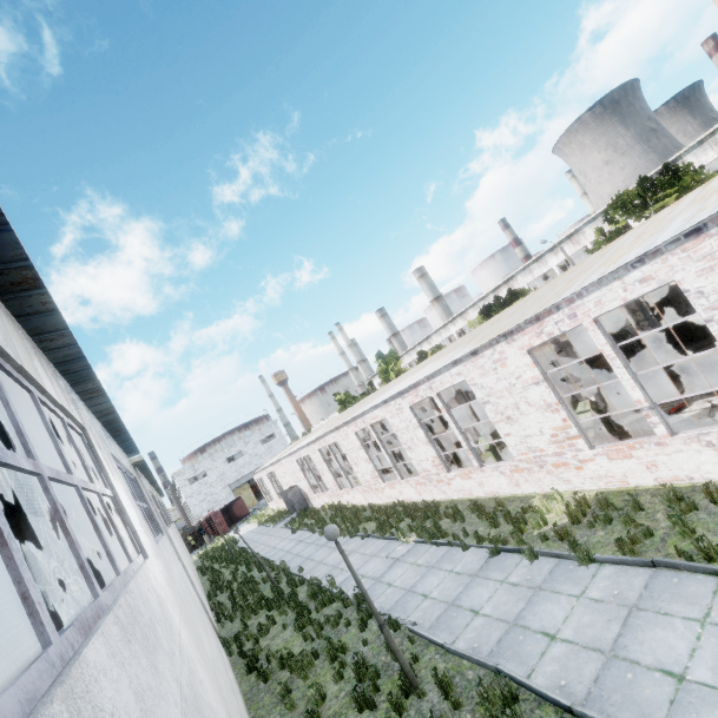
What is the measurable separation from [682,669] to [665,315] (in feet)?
58.3

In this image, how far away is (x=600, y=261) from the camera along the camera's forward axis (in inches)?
417

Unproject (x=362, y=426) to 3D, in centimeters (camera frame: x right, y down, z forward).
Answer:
(20, 355, 1956)

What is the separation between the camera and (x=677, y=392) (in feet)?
43.6

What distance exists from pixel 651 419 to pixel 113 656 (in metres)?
10.5

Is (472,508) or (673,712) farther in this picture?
(472,508)

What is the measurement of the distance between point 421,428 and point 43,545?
1344 cm

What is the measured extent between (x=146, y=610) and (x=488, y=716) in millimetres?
5556

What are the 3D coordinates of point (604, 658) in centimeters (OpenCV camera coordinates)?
(379, 464, 575)

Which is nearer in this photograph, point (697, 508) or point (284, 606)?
point (697, 508)

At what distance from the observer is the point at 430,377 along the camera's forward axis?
14.0m

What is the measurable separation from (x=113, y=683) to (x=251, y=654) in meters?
12.8

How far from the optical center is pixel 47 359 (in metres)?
5.24

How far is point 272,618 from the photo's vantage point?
13591mm

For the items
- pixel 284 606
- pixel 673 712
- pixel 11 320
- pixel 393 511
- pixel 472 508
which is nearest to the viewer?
pixel 11 320

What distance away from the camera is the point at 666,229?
815cm

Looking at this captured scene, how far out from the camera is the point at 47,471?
2.71 m

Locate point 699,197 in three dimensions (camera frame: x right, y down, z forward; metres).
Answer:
(8.16, -3.84, 9.14)

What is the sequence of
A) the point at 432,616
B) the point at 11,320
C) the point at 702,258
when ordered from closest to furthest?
the point at 11,320 → the point at 702,258 → the point at 432,616

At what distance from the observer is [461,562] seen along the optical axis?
1056 cm

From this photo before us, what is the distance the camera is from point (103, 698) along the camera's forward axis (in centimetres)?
154

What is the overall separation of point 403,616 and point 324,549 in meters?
10.0

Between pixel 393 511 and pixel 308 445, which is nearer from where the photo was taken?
pixel 393 511
